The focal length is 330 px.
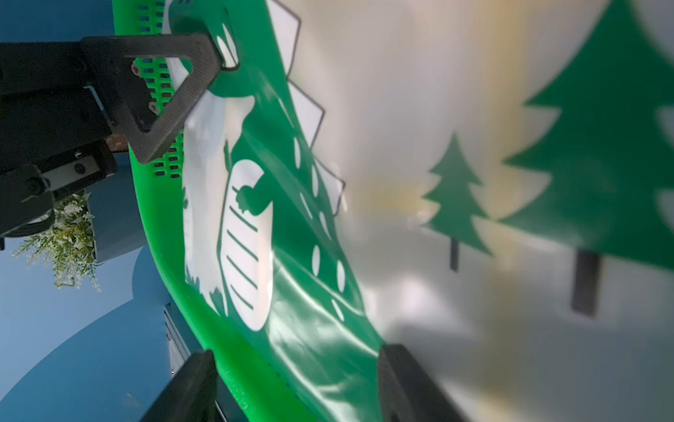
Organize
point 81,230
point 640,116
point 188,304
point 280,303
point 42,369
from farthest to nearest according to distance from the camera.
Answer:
1. point 42,369
2. point 81,230
3. point 188,304
4. point 280,303
5. point 640,116

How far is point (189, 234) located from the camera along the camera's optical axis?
192 millimetres

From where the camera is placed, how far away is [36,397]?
542mm

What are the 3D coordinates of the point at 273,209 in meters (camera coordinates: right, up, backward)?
(-0.026, 0.001, -0.130)

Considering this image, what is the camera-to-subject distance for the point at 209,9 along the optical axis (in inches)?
4.91

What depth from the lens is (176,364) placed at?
0.65 m

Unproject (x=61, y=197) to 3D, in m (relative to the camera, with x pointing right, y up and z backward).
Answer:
(-0.133, 0.006, -0.138)

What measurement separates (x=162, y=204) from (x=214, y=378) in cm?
19.3

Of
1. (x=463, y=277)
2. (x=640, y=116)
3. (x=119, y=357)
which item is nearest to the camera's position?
(x=640, y=116)

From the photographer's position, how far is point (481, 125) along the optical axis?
71 mm

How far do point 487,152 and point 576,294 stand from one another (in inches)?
1.20

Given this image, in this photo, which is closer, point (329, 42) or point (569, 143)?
point (569, 143)

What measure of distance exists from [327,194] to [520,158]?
2.17 inches

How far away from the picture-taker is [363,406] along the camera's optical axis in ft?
0.38

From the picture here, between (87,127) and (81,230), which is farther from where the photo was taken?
(81,230)

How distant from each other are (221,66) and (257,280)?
89mm

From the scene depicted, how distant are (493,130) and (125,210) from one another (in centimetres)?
49.3

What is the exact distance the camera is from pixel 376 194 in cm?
9.5

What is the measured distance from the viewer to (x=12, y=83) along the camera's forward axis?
0.11 meters

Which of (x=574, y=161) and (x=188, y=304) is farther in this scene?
(x=188, y=304)

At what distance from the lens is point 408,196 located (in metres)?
0.09

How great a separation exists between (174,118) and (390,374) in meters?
0.14

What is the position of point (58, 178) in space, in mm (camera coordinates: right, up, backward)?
(-132, 14, -135)
